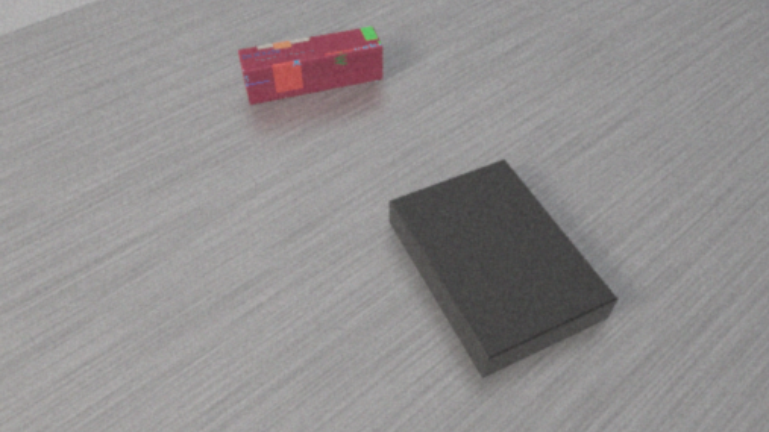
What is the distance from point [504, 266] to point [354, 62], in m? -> about 0.141 m
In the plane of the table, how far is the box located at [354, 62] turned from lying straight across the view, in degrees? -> about 17°
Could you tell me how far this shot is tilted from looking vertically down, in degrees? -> about 38°
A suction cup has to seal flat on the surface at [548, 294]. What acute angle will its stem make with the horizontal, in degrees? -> about 90°
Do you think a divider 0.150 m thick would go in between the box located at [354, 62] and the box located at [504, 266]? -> no
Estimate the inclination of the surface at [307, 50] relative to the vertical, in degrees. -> about 89°
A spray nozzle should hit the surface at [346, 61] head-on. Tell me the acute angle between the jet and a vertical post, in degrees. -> about 89°
